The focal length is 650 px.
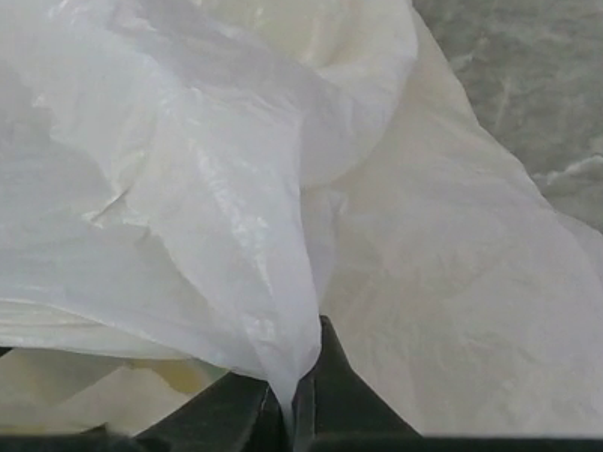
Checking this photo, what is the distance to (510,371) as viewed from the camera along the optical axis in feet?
0.730

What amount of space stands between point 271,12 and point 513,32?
0.140 metres

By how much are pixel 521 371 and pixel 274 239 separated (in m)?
0.137

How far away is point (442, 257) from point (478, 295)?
18mm

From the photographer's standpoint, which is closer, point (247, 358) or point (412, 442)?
point (412, 442)

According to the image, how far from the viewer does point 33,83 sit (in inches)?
8.42

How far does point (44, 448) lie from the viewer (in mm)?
34

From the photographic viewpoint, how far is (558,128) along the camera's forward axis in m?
0.318

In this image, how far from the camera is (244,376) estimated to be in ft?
0.336

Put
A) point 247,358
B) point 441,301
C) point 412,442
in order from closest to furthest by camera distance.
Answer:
point 412,442 < point 247,358 < point 441,301

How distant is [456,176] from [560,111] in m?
0.115

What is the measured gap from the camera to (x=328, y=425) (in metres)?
0.082

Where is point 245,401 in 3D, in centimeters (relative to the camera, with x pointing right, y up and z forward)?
(-0.8, -2.5, 9.1)

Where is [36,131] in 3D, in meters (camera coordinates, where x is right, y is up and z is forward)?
(-0.084, 0.030, 0.212)

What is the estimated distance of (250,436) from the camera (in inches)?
3.12

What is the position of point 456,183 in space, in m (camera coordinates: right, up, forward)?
(0.056, 0.015, 0.235)

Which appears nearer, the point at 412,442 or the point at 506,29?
the point at 412,442

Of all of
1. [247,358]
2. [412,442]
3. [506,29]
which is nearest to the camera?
[412,442]

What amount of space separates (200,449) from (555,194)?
0.932 ft

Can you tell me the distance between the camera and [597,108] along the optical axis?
12.60 inches

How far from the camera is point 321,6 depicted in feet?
0.767

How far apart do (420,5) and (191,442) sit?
0.279 meters
